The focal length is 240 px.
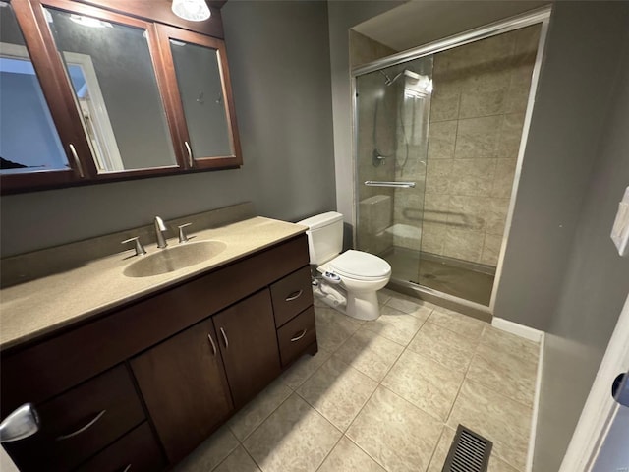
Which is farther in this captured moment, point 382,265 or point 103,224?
point 382,265

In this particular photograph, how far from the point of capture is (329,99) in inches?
81.9

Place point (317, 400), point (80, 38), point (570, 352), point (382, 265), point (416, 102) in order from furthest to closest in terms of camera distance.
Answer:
point (416, 102) → point (382, 265) → point (317, 400) → point (80, 38) → point (570, 352)

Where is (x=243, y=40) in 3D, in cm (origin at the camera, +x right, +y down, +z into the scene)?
(-43, -118, 147)

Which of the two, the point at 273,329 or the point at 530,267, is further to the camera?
the point at 530,267

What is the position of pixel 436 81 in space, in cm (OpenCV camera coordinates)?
(116, -147, 232)

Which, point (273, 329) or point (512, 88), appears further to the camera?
point (512, 88)

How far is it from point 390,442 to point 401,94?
248cm

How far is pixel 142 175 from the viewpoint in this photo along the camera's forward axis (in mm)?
1138

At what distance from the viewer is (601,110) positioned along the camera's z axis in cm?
112

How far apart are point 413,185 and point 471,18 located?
1191 millimetres

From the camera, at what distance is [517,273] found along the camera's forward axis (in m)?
1.55

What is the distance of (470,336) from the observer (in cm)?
164

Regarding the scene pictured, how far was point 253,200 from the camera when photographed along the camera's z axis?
1.68 metres

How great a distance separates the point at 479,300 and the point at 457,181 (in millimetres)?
1176

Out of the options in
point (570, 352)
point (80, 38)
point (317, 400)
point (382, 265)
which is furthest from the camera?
point (382, 265)

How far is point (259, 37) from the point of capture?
60.8 inches

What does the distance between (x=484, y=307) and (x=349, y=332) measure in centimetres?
99

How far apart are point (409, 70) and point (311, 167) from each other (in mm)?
1099

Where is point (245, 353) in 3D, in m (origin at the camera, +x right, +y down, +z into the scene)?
(-0.32, 0.55, 1.14)

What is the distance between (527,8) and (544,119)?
971 mm

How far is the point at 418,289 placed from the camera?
208cm

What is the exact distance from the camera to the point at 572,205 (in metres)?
1.28
